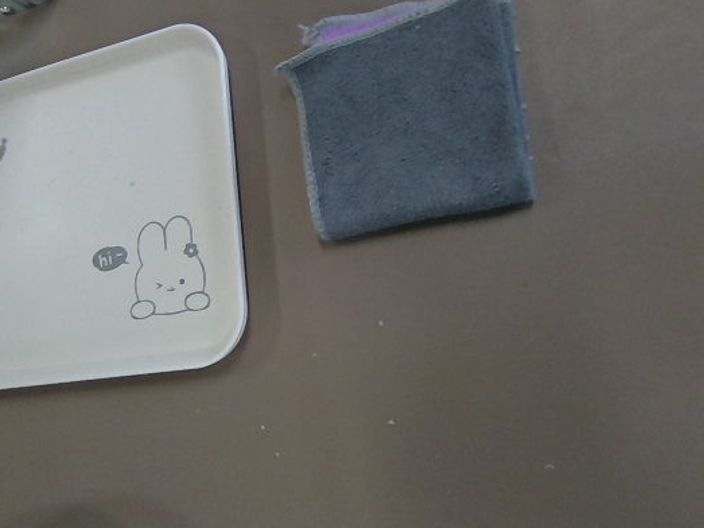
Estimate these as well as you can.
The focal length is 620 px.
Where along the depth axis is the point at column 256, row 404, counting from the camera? 37.3cm
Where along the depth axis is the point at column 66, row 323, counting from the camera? 42.2cm
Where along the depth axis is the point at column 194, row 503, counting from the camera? 37.9cm
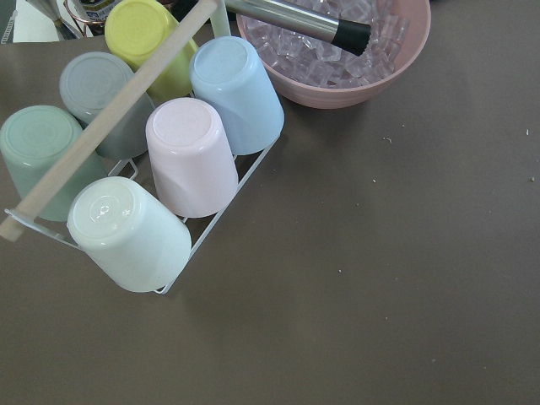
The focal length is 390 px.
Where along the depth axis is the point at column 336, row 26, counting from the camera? 41.1cm
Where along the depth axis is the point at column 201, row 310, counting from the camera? 40.9cm
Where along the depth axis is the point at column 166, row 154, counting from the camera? 29.0cm
